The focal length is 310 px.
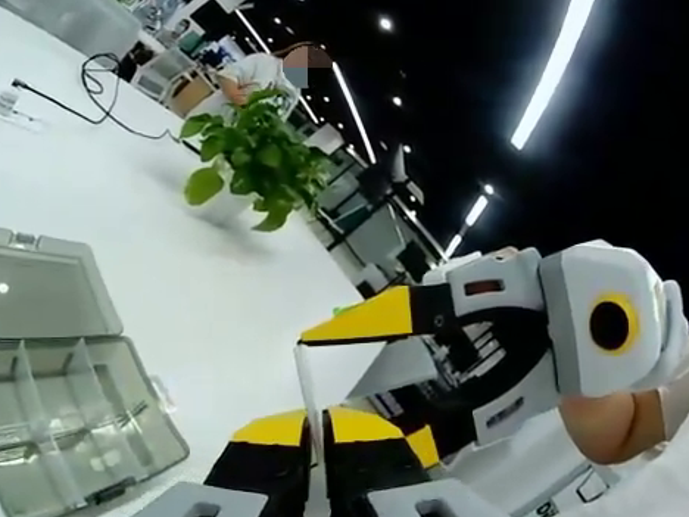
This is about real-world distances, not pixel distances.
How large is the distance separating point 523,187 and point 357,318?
4170 millimetres

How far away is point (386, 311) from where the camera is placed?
0.127 meters

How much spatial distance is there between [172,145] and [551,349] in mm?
973

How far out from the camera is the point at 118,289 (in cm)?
29.1

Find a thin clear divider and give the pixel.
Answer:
[305,385]

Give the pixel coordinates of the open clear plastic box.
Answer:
[59, 364]

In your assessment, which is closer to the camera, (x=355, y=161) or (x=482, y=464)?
(x=482, y=464)

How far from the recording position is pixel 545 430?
1721 millimetres

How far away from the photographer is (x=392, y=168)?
208.9 cm

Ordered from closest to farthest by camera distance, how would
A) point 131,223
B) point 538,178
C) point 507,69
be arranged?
point 131,223 → point 507,69 → point 538,178

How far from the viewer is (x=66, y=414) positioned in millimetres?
142

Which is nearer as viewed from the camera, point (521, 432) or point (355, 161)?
point (521, 432)

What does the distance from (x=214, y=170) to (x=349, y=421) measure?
23.67 inches

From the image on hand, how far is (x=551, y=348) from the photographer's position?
13.7 centimetres

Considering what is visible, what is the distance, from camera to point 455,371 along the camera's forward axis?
3171 mm

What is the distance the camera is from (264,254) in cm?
84.4

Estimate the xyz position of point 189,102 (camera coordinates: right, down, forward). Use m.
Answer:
(-2.212, -2.339, 3.737)

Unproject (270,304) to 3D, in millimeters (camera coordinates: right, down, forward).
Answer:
(-160, 98, 654)

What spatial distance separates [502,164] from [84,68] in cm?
413.6
